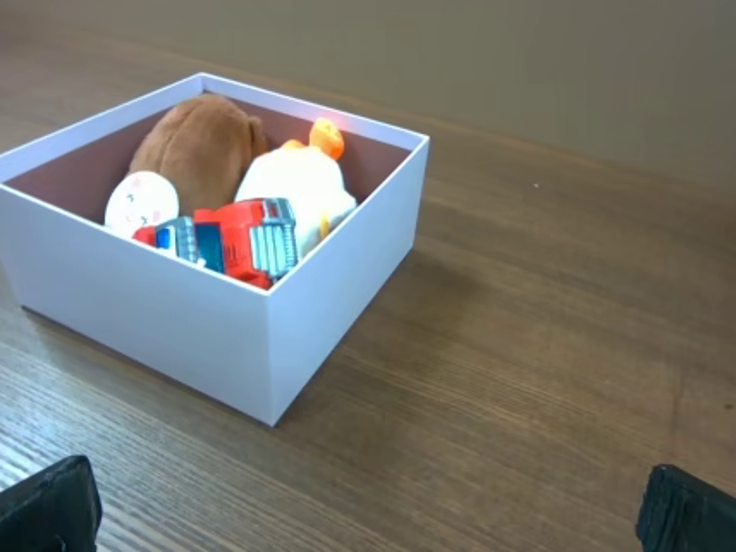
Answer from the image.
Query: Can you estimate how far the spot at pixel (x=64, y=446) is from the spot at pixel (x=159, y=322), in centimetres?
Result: approx. 7.5 cm
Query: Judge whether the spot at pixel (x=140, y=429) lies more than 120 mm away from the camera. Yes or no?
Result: yes
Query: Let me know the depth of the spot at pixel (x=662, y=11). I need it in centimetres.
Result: approx. 49.0 cm
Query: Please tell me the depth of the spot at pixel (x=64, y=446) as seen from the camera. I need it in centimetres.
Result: approx. 27.3 cm
